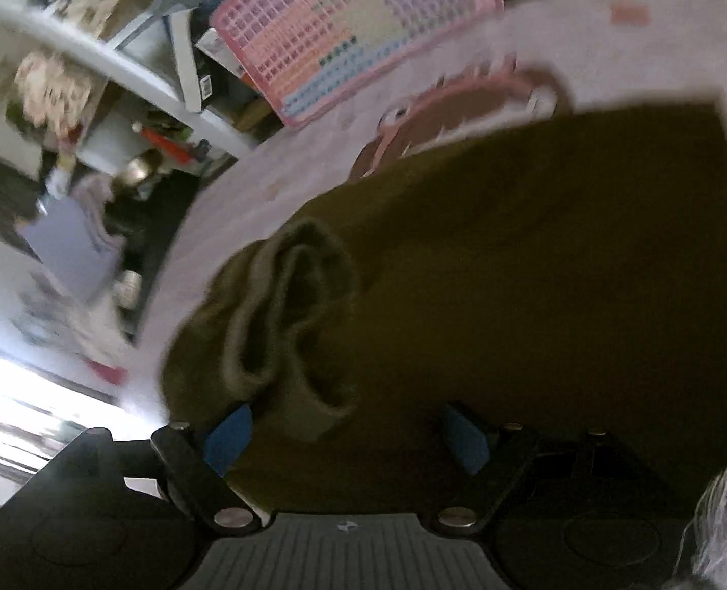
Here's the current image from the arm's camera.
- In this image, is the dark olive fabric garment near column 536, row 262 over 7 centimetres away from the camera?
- yes
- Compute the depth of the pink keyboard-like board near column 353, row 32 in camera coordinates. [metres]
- approximately 0.358 metres
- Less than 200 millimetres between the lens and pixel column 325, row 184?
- no
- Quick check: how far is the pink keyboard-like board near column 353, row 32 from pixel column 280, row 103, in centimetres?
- approximately 13.7 centimetres
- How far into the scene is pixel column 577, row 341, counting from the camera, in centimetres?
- approximately 13.0 centimetres
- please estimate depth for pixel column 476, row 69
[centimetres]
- approximately 27.4 centimetres
